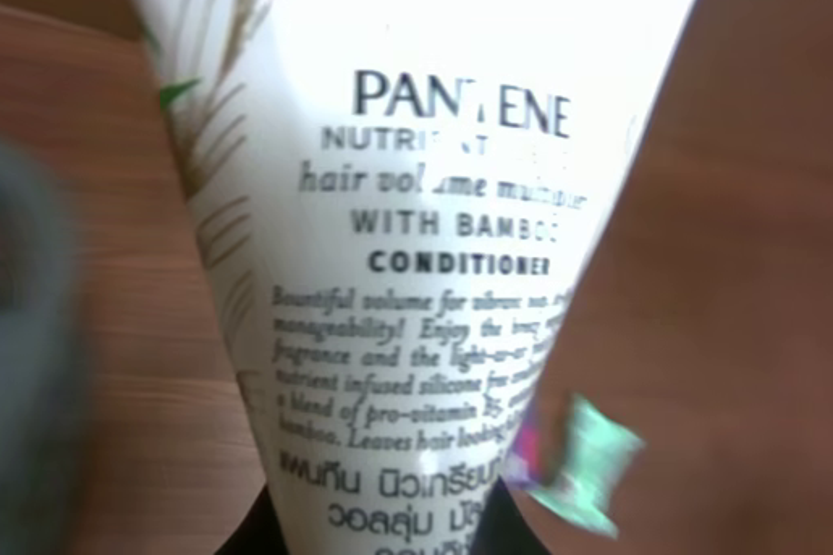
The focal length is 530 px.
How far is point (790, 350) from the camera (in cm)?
70.8
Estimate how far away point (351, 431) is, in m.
0.07
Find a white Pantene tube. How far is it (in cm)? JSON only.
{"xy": [408, 109], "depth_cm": 6.9}
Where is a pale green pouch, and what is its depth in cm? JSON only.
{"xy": [602, 447], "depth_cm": 58.6}
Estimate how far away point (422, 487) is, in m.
0.07
